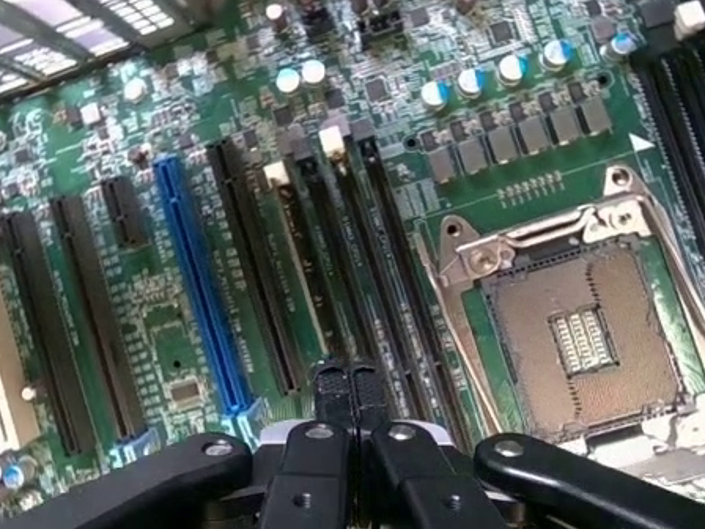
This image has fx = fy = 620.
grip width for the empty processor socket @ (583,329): 5 cm
